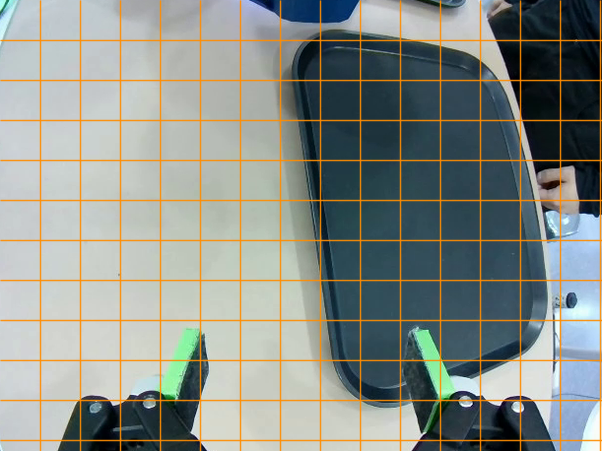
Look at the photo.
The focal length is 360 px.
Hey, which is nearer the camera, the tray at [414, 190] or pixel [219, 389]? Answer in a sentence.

Comparing the tray at [414, 190] with pixel [219, 389], the nearer to the camera is pixel [219, 389].

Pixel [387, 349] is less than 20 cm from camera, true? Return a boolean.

false

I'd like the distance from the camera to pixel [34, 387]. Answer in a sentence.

The z-distance from the camera to pixel [34, 387] is 20.6 cm.

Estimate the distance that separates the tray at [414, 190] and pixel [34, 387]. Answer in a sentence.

In the real scene, the tray at [414, 190] and pixel [34, 387] are separated by 37.5 cm, point to point.

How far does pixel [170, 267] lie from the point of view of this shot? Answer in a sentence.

The camera sees pixel [170, 267] at a depth of 25.3 cm.

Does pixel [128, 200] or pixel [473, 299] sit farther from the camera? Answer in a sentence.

Of pixel [128, 200] and pixel [473, 299], the one farther from the camera is pixel [473, 299].

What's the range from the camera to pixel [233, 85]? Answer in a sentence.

The estimated depth of pixel [233, 85] from the camera is 28.8 cm.

